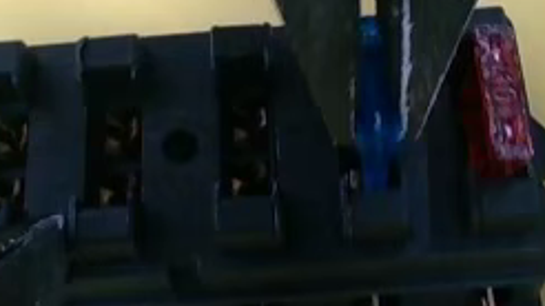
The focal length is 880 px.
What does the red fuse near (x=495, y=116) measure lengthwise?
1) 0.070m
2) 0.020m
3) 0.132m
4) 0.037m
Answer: 2
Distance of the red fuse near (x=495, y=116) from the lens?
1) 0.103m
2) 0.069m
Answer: 1
